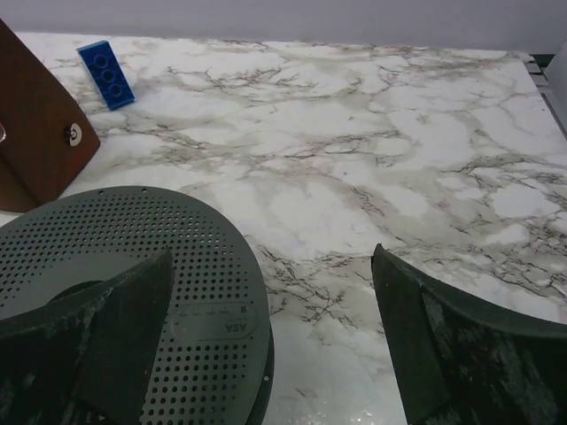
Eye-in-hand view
fingertips to the black round spool at (x=103, y=241): 0.12 meters
finger-to-blue block at (x=99, y=57) gap: 0.35 meters
